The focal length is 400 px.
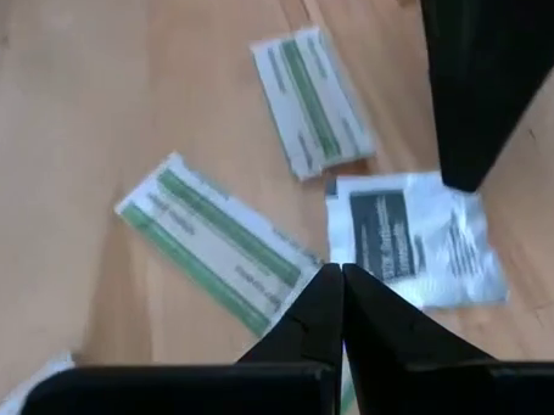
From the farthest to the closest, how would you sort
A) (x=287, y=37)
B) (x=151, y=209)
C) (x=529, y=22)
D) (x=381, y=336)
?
1. (x=287, y=37)
2. (x=151, y=209)
3. (x=529, y=22)
4. (x=381, y=336)

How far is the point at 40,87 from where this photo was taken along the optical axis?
230mm

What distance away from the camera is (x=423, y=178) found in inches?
5.73

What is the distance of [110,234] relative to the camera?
6.72 inches

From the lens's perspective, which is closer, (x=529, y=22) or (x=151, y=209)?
(x=529, y=22)

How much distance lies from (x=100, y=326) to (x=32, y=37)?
0.662ft

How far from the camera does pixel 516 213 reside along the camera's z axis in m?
0.134

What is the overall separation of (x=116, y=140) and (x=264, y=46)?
8.7 centimetres

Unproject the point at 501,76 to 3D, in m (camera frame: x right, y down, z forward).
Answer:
(0.061, -0.036, 0.101)

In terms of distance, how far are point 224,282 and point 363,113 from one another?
92 millimetres

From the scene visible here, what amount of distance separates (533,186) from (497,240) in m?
0.026

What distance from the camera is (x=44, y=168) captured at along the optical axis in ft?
0.651

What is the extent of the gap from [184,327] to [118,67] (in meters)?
0.153

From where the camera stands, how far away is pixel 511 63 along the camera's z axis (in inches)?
3.88

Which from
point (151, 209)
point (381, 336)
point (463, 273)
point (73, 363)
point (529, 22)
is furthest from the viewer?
point (151, 209)

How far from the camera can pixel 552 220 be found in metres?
0.129

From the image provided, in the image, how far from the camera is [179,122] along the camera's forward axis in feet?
0.630

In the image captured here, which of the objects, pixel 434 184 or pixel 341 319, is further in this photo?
pixel 434 184

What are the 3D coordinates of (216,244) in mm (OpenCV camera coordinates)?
(-23, 14, 155)

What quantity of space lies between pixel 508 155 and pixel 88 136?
0.628 feet

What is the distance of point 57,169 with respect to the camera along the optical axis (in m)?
0.196

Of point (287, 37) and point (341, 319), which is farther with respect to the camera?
point (287, 37)

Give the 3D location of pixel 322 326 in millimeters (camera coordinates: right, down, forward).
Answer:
(8, 21, 68)
